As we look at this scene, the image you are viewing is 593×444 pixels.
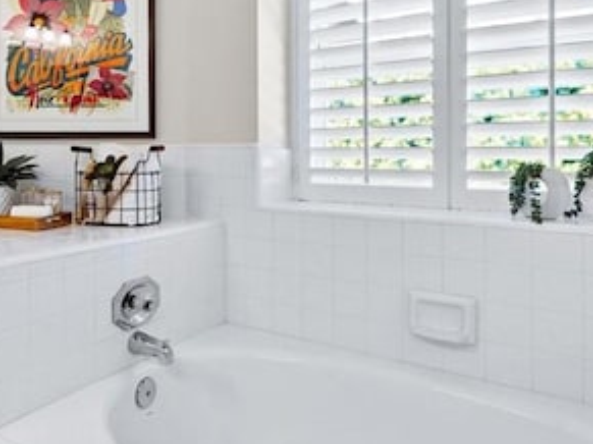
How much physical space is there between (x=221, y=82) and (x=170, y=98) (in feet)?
0.70

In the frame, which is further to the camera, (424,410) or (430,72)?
(430,72)

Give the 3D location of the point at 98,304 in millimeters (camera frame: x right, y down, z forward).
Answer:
(-509, 210, 1526)

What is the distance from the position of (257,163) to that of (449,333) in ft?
2.59

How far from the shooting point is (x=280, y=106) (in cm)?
222

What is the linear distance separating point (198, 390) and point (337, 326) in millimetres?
466

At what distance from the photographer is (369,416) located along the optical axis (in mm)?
1742

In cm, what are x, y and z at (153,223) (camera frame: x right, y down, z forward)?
(-47, 0, 195)

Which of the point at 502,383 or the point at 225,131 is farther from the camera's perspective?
the point at 225,131

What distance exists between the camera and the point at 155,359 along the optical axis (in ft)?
5.50

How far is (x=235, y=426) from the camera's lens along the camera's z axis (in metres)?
1.79

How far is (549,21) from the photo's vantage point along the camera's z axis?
181 centimetres

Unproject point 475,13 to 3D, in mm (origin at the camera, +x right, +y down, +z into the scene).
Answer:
(521, -633, 1908)

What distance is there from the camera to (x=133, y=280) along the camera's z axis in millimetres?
1654

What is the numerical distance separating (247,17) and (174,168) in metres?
0.62

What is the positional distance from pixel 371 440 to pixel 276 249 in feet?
2.05

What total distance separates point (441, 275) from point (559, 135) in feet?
1.68

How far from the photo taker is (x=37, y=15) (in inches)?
78.7

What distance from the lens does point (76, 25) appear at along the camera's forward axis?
6.72 feet

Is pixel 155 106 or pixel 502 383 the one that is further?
pixel 155 106

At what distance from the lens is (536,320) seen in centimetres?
168
